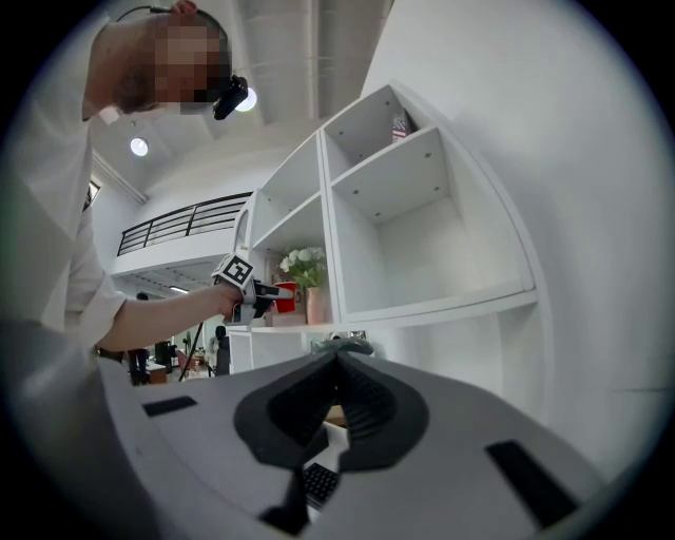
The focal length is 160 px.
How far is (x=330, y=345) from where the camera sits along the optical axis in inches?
50.61

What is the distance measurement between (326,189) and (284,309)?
0.331 metres

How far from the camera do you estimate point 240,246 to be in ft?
1.903

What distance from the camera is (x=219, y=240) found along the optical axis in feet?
7.140

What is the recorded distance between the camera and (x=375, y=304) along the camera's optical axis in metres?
0.371

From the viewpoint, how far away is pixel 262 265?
0.607 m

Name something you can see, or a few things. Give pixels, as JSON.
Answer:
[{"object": "railed mezzanine", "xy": [185, 223]}]

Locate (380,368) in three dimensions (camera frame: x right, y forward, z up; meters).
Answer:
(0.023, 0.079, -0.055)

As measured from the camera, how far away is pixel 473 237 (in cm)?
30.8

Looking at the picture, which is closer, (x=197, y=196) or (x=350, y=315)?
(x=350, y=315)

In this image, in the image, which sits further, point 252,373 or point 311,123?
point 311,123

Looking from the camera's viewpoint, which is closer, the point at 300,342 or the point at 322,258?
the point at 322,258

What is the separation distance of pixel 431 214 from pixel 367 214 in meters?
0.196

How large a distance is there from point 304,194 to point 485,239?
2.504 feet

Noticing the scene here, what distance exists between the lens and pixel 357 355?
100 mm

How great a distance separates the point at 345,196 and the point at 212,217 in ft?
10.886

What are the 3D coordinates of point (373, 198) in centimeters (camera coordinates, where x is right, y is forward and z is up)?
(9.6, 40.4, 19.4)

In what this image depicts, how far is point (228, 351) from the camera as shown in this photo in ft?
5.254
